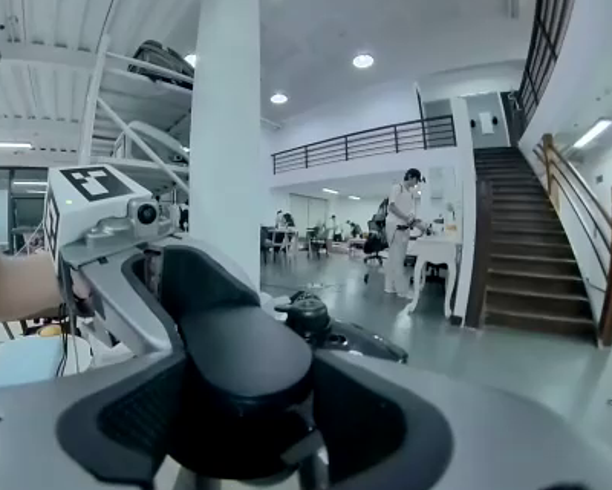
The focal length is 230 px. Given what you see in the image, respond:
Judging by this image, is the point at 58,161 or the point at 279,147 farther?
the point at 279,147

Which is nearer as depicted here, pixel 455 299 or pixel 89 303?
pixel 89 303

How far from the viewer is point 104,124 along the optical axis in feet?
3.375

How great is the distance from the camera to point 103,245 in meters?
0.130

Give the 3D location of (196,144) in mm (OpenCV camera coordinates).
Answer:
(-458, -440, 867)

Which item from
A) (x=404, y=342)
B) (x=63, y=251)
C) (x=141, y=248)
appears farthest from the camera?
(x=404, y=342)

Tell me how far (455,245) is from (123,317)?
2634 millimetres

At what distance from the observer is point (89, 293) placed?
10.9 centimetres

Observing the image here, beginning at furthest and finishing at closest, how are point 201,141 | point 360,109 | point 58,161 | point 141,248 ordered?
1. point 360,109
2. point 58,161
3. point 201,141
4. point 141,248

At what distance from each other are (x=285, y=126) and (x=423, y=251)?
6.881m

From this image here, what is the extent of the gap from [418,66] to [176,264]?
7538 millimetres

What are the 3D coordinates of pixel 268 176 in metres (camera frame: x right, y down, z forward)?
(-1.235, -2.351, 7.656)

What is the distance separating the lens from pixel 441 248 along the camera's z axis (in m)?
2.265

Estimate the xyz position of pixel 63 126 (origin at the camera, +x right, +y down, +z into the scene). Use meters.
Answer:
(-3.838, -1.995, 2.171)

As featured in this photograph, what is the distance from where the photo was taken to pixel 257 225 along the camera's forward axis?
998mm

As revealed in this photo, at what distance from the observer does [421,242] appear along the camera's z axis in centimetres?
235.2

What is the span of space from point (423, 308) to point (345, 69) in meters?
6.183

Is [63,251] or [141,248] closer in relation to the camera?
[63,251]

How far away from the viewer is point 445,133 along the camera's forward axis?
531.6 cm

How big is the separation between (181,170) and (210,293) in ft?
3.273

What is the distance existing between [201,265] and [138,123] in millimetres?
1131

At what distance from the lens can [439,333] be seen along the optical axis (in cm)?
190.8

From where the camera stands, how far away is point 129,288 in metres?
0.114
